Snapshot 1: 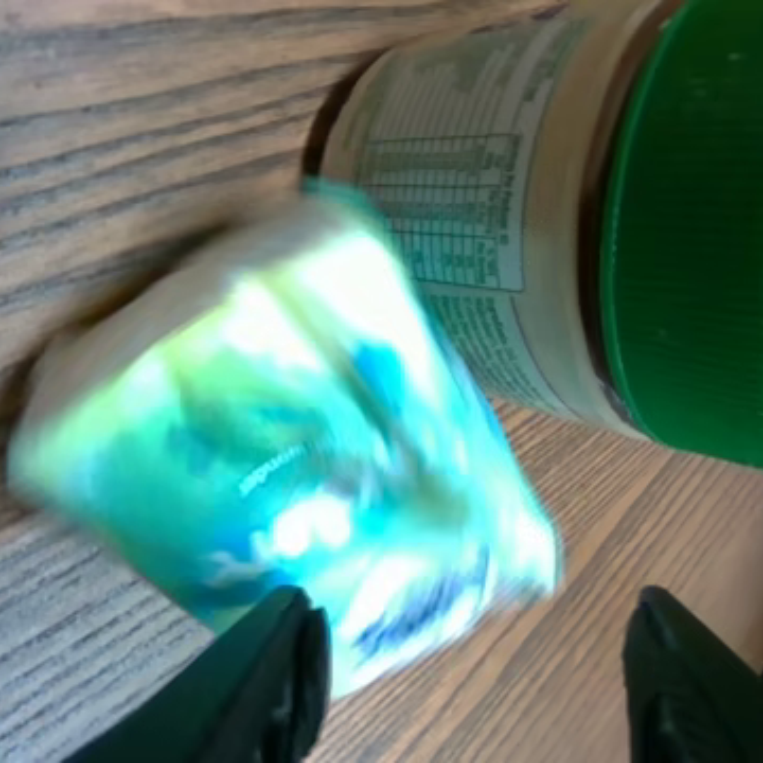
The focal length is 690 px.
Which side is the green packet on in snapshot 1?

Left.

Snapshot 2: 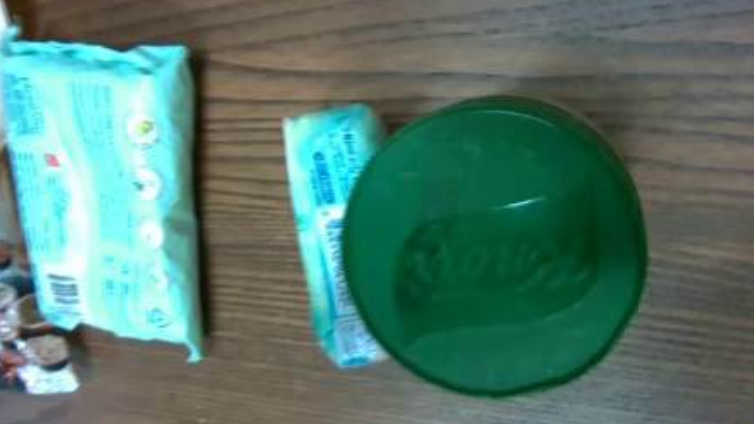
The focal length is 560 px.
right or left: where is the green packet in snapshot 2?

Left.

